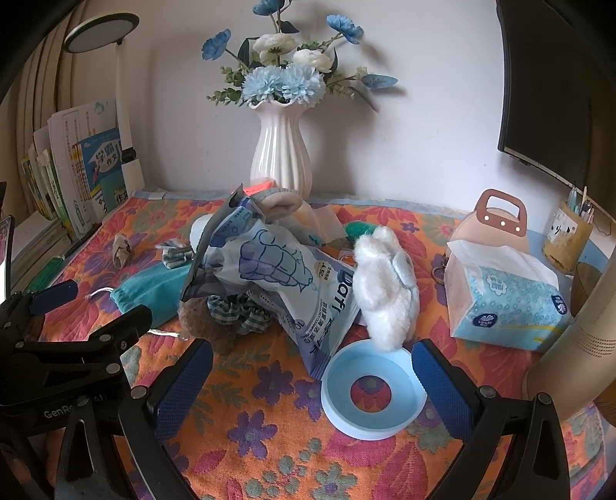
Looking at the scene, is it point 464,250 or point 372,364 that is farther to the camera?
point 464,250

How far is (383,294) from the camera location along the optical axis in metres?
0.130

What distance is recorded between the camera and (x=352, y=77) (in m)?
0.282

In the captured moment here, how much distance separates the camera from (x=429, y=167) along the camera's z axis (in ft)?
1.227

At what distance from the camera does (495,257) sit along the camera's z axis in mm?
172

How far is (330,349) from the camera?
16.1cm

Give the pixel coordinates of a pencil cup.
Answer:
(566,238)

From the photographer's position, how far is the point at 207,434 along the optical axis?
0.368 ft

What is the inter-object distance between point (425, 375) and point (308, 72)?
31.9cm

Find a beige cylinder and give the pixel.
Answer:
[577,346]

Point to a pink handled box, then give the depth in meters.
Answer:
(496, 223), 0.199 meters

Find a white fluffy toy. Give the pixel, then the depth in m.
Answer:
[387, 290], 0.132 m

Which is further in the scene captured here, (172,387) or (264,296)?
(264,296)

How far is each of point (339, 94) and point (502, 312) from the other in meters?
0.392

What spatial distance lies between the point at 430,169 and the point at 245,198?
1.231 ft

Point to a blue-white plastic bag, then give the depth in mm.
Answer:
(285, 277), 134 mm

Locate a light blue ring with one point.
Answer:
(371, 392)

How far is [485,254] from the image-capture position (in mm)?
176

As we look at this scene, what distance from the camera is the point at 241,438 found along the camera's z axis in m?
0.114

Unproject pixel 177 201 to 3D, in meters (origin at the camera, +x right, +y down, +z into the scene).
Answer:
(-0.251, -0.134, 0.382)

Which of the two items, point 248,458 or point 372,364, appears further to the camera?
point 372,364

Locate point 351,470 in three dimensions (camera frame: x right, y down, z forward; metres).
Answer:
(0.023, 0.113, 0.099)

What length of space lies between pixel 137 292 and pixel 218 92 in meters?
0.311
